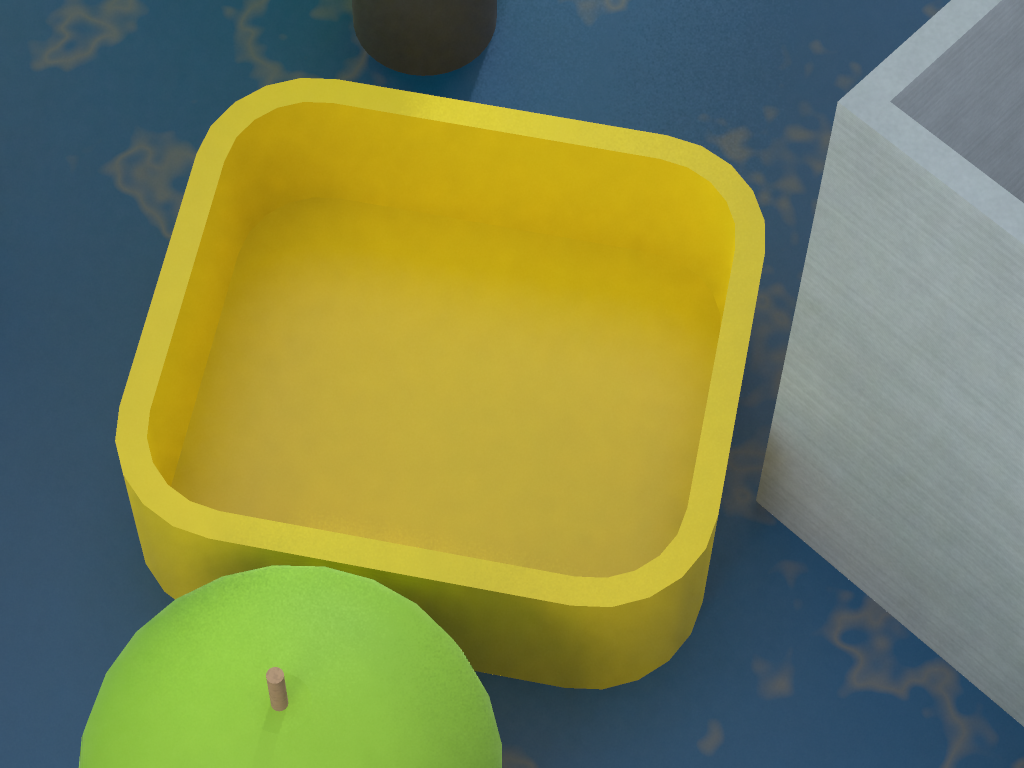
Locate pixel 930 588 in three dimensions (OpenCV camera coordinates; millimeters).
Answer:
(68, 33, 438)

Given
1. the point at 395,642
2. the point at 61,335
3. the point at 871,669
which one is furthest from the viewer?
the point at 61,335

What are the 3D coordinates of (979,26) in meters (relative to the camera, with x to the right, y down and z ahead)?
(0.064, -0.049, 0.369)

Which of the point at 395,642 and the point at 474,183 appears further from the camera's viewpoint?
the point at 474,183

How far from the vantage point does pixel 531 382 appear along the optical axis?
47.3cm

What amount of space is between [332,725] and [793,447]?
10.0 centimetres

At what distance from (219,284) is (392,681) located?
0.358 feet

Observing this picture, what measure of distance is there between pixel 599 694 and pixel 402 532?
4.4 cm

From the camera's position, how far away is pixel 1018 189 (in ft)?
1.452

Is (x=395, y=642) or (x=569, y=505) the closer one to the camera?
(x=395, y=642)

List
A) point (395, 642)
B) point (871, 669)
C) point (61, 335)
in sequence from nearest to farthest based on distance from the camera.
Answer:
point (395, 642), point (871, 669), point (61, 335)

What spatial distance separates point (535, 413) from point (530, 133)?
0.049 meters

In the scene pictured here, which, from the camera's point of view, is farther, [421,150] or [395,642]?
[421,150]

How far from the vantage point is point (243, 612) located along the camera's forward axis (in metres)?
0.394

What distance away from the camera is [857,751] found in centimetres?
44.4

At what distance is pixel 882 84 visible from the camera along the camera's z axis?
362 millimetres

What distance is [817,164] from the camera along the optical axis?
49.9 centimetres

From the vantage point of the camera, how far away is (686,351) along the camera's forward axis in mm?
476

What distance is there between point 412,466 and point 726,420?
0.197 ft

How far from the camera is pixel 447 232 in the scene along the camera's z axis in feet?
1.600

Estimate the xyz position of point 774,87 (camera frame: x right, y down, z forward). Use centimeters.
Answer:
(4.9, -5.6, 50.8)

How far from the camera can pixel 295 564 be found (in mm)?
426

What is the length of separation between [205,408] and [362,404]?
27 millimetres
